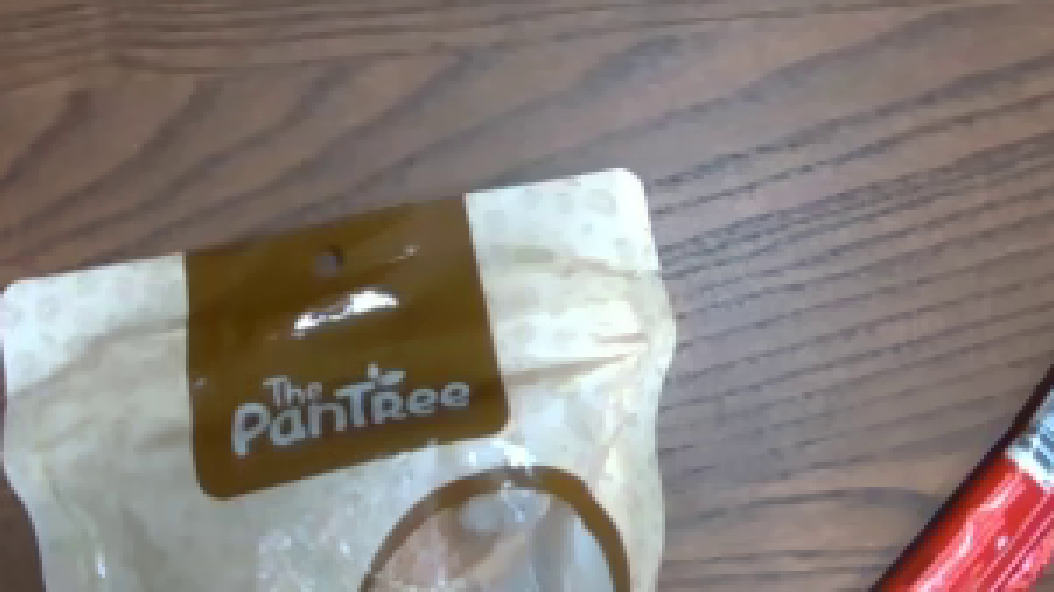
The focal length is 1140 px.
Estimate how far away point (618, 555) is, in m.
0.28
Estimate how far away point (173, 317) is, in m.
0.27
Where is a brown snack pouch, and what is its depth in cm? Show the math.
Position in the image: (330, 446)
Endpoints: (49, 590), (658, 563)
Apparent span = √((658 - 49)² + (590 - 563)²) = 610 px
Physical span ≈ 14.1 cm
Distance from the camera = focal length · physical span / apparent span = 1140 · 14.1 / 610 = 26.4 cm
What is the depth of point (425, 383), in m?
0.26
